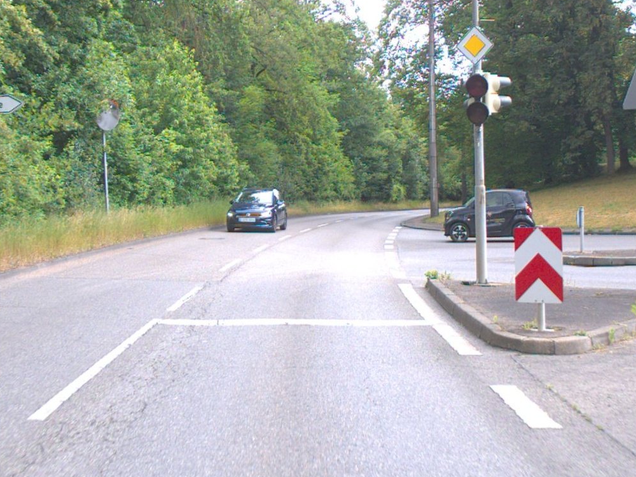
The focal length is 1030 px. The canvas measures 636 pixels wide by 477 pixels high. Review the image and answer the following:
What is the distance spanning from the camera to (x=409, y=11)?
5431cm

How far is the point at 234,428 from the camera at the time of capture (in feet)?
22.6

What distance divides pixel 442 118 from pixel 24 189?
36.0 meters

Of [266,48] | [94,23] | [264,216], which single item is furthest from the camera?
[266,48]

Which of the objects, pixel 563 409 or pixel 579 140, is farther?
pixel 579 140

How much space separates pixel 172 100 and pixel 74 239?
1578 centimetres

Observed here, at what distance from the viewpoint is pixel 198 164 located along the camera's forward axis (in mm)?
38632

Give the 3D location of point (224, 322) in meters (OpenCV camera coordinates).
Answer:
(-1.16, 0.98, 12.70)

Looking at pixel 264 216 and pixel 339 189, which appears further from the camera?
pixel 339 189

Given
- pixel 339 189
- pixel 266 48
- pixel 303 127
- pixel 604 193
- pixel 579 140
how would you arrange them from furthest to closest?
pixel 339 189
pixel 303 127
pixel 266 48
pixel 579 140
pixel 604 193

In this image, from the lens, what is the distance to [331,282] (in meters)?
17.9

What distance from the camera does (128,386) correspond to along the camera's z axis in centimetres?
841

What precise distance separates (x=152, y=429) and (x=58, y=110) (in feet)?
68.5

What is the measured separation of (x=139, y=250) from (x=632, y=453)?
831 inches

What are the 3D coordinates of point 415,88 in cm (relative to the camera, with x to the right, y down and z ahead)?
(534, -783, 5612)

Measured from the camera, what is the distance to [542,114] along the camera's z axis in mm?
54785

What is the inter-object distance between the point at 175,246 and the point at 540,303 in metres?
18.7

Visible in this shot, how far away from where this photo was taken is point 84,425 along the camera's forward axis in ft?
22.5

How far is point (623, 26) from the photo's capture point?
46.0 metres

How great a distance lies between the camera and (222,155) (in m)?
44.7

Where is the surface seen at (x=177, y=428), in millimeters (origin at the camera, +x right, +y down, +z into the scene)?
(-943, 1211, 6884)

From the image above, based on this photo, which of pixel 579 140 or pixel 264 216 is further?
pixel 579 140

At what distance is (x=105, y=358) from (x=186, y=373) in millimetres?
1026
